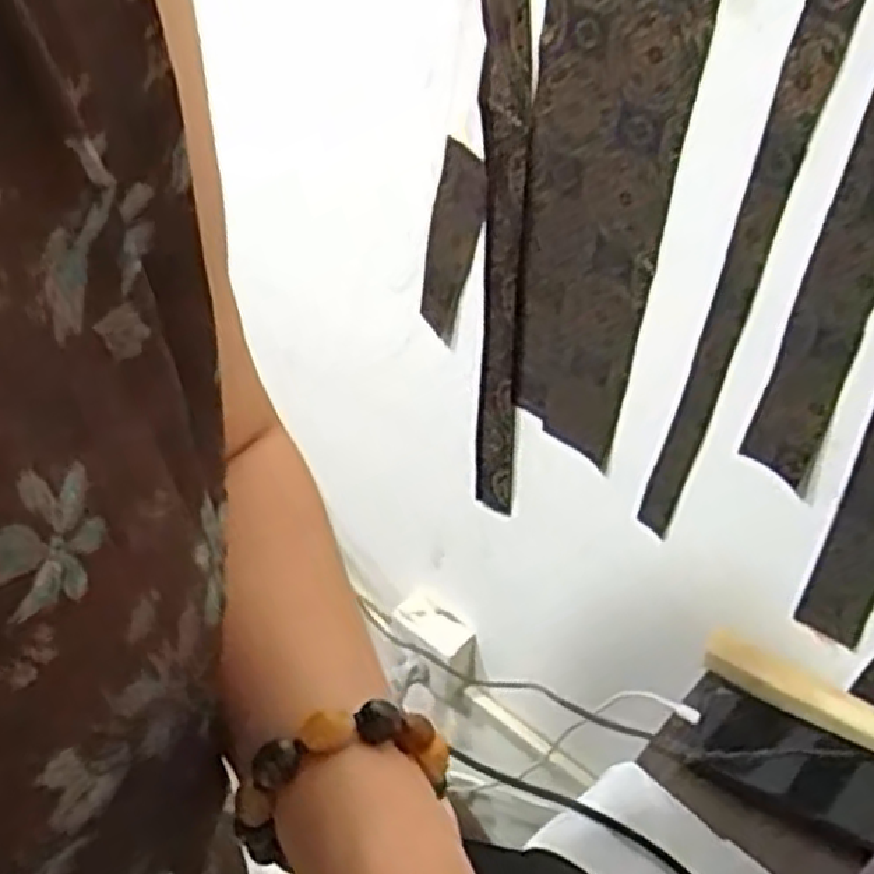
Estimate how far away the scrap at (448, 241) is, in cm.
80.7
